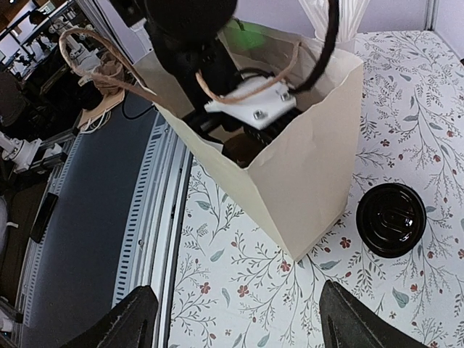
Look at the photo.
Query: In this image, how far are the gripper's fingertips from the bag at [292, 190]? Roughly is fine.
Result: 11 centimetres
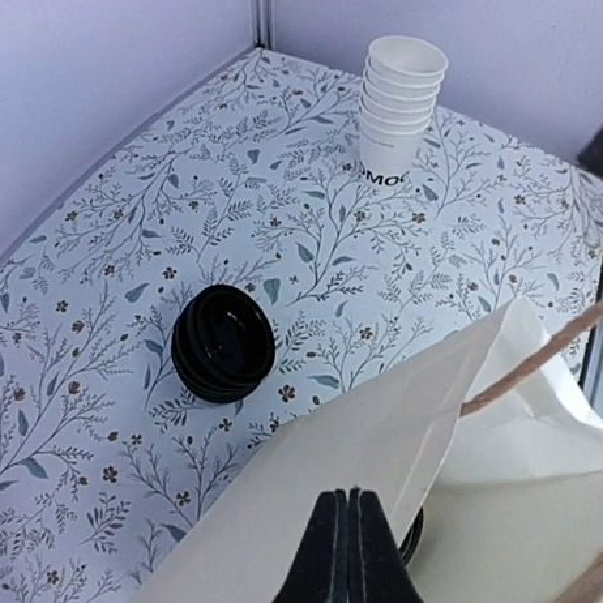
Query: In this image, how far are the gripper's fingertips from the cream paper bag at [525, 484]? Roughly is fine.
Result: 19 centimetres
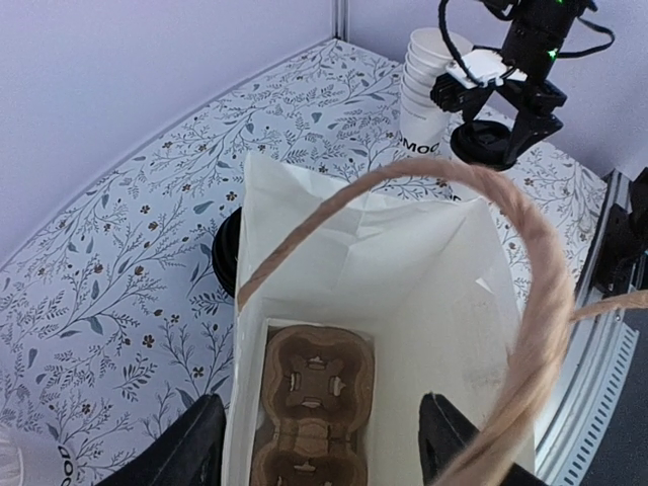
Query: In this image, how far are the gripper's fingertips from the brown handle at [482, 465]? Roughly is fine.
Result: 5 centimetres
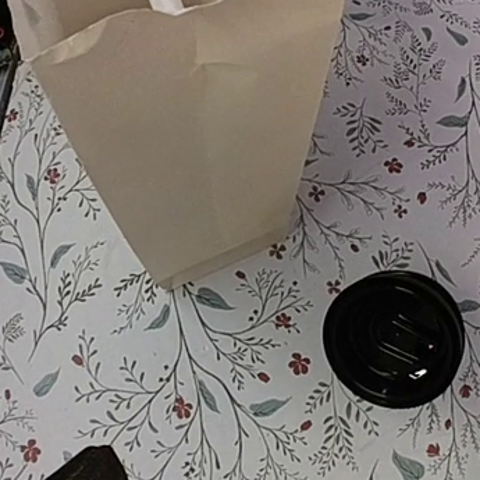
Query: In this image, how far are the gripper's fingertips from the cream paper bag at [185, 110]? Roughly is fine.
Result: 14 centimetres
